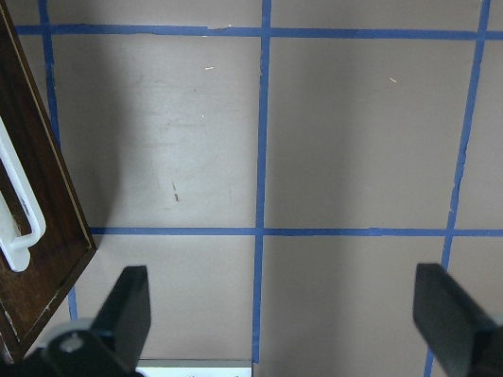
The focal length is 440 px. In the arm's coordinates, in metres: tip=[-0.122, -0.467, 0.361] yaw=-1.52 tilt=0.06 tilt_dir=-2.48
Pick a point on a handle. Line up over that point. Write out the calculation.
Handle: pixel (16, 244)
Spot straight below the gripper: (255, 121)
Error right in the picture ≈ -0.204 m
Error up in the picture ≈ -0.072 m
Picture right, in the arm's axes = (cos(yaw), sin(yaw)) = (cos(-1.52), sin(-1.52)) = (0.051, -0.999)
Picture up, in the arm's axes = (-sin(yaw), cos(yaw)) = (0.999, 0.051)
Move = error right × picture right + error up × picture up = -0.204 × (0.051, -0.999) + (-0.072) × (0.999, 0.051) = (-0.082, 0.200) m
Goal = tip + move = (-0.122, -0.467) + (-0.082, 0.200) = (-0.204, -0.267) m
Distance to move = √((-0.082)² + 0.200²) = 0.216 m
Lined up to begin with (within 0.02 m)? 0.216 ≥ 0.02, so no
